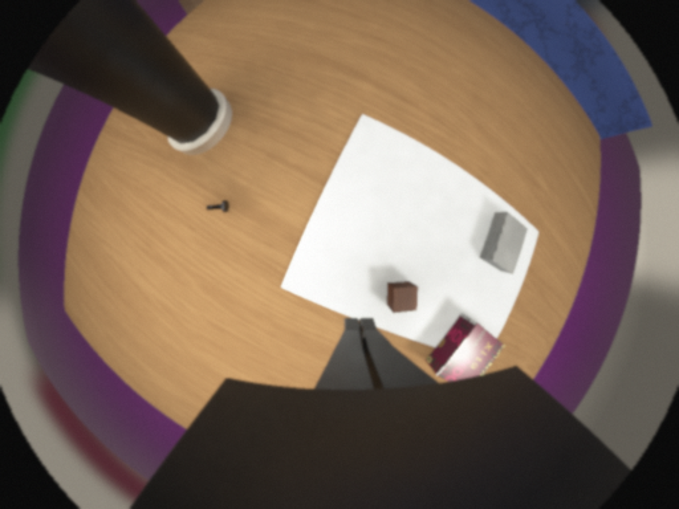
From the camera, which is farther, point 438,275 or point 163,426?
point 163,426

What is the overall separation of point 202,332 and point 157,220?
6.33 inches

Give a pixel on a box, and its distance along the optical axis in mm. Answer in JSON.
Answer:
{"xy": [464, 350], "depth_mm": 225}

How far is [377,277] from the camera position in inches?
9.82

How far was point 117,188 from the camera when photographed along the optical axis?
219mm

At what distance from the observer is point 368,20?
21.4cm

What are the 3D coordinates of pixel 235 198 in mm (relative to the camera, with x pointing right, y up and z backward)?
(-119, 65, -235)

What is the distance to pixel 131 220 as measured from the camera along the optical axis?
226mm

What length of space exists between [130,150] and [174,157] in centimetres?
10.9

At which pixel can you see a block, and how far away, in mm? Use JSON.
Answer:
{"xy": [402, 296], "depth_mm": 225}

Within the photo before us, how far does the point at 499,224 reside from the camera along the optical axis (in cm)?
23.3

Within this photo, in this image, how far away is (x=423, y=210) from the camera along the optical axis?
0.804 ft

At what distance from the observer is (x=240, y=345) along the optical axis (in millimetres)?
252

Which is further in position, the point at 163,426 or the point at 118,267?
the point at 163,426

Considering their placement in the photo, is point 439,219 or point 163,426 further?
point 163,426

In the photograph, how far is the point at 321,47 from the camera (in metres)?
0.218

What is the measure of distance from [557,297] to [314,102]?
514mm

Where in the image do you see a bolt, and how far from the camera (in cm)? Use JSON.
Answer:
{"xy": [218, 206], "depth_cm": 22.5}

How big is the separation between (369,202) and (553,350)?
2.305 meters

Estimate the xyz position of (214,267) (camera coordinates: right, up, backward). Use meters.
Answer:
(-0.149, -0.015, -0.241)
